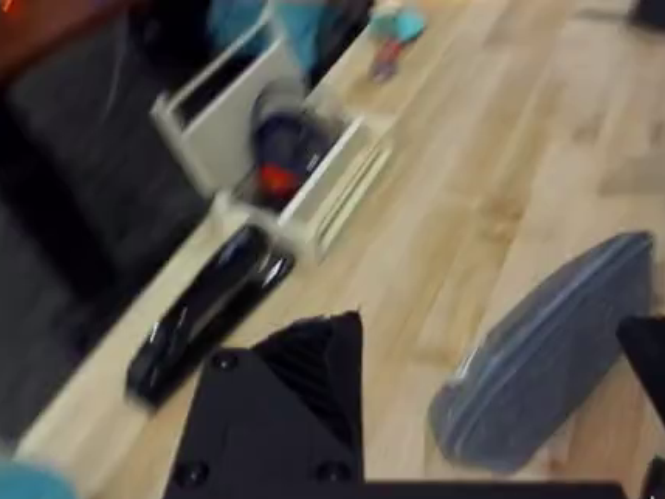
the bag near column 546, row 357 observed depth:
0.37 meters
